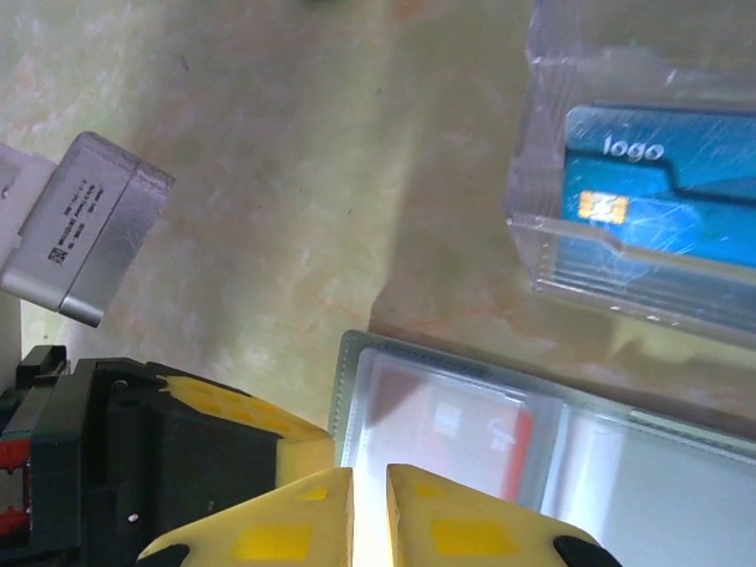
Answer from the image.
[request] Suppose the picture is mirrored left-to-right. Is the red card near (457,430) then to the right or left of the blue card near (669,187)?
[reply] right
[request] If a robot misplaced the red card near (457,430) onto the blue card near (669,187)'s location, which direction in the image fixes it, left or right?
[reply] left
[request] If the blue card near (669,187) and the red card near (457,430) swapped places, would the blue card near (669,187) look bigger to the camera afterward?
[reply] no
